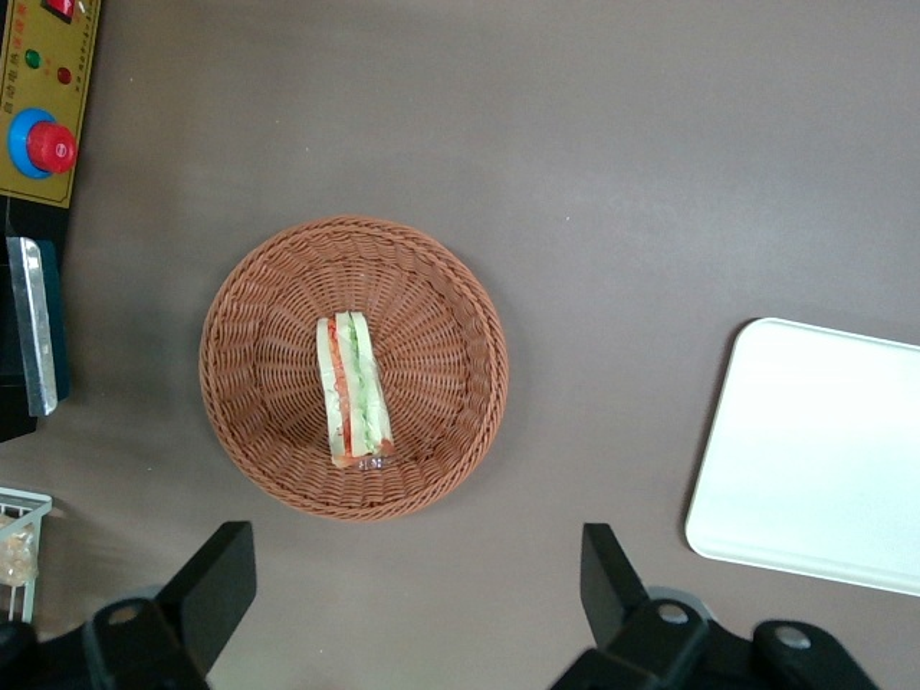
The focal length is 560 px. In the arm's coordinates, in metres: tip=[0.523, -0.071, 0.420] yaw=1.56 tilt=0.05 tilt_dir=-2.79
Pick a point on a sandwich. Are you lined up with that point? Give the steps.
Sandwich: at (355, 408)
Where the gripper would land: (456, 355)
Gap right in the image ≈ -0.087 m
Gap up in the image ≈ -0.035 m
Image right, in the arm's axes = (cos(yaw), sin(yaw)) = (cos(1.56), sin(1.56)) = (0.011, 1.000)
Image up, in the arm's axes = (-sin(yaw), cos(yaw)) = (-1.000, 0.011)
Move = gap right × image right + gap up × image up = -0.087 × (0.011, 1.000) + (-0.035) × (-1.000, 0.011) = (0.034, -0.087) m
Goal = tip + move = (0.523, -0.071) + (0.034, -0.087) = (0.557, -0.158) m
Distance to move = √(0.034² + (-0.087)²) = 0.093 m
Lined up (within 0.02 m)? 0.093 ≥ 0.02, so no
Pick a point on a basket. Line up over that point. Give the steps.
Basket: at (436, 329)
Where the gripper would land: (456, 355)
Gap right in the image ≈ -0.020 m
Gap up in the image ≈ 0.027 m
Image right, in the arm's axes = (cos(yaw), sin(yaw)) = (cos(1.56), sin(1.56)) = (0.011, 1.000)
Image up, in the arm's axes = (-sin(yaw), cos(yaw)) = (-1.000, 0.011)
Move = gap right × image right + gap up × image up = -0.020 × (0.011, 1.000) + 0.027 × (-1.000, 0.011) = (-0.027, -0.020) m
Goal = tip + move = (0.523, -0.071) + (-0.027, -0.020) = (0.496, -0.091) m
Distance to move = √((-0.027)² + (-0.020)²) = 0.034 m
Lined up before moving (within 0.02 m)? 0.034 ≥ 0.02, so no
